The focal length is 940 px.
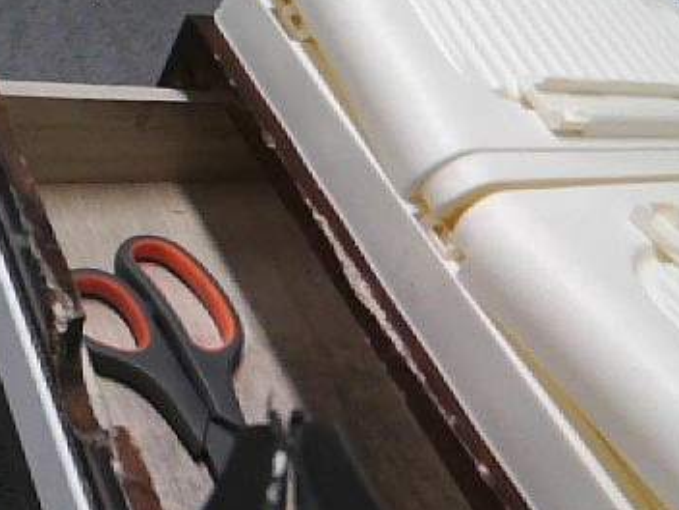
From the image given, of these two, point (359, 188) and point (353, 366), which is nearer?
point (359, 188)

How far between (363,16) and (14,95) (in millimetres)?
136

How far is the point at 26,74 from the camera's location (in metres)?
0.65

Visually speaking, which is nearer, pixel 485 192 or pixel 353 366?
pixel 485 192

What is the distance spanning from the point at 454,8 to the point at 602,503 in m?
0.18

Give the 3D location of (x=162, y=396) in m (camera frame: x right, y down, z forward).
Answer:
(-0.065, 0.052, 0.344)

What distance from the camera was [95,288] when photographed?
364 mm

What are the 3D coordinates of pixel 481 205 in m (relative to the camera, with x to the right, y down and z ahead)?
(0.042, -0.015, 0.281)

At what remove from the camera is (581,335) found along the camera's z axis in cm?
25.2

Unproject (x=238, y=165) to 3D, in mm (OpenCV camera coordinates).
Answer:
(-48, -42, 440)

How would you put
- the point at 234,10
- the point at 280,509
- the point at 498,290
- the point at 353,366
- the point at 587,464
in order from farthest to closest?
the point at 353,366 > the point at 234,10 > the point at 498,290 > the point at 587,464 > the point at 280,509

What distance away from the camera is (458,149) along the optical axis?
296 mm

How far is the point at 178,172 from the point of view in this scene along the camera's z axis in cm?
42.6

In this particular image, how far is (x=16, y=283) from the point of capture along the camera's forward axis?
298 millimetres

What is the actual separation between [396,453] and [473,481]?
105mm

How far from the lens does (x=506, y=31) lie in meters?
0.35

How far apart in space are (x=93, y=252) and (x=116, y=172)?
43 mm

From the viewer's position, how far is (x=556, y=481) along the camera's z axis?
25.9 cm

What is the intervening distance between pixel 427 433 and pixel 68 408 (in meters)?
0.11

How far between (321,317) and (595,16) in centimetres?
17.4

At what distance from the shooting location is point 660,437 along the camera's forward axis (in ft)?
0.77

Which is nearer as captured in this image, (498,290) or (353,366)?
(498,290)

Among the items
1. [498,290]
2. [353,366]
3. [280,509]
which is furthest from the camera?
[353,366]
